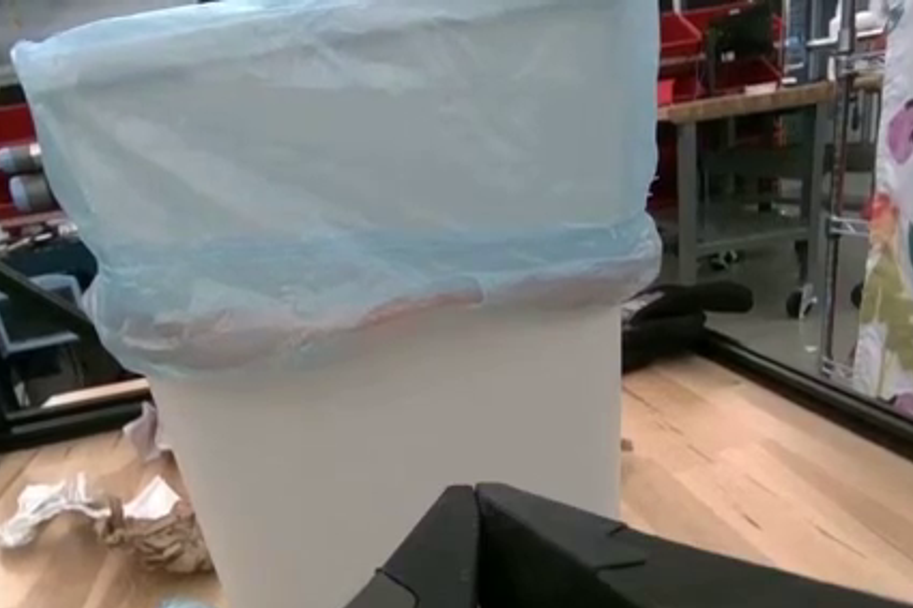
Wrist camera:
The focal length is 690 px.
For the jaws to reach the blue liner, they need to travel 31mm to the left, 36mm up and 137mm forward.
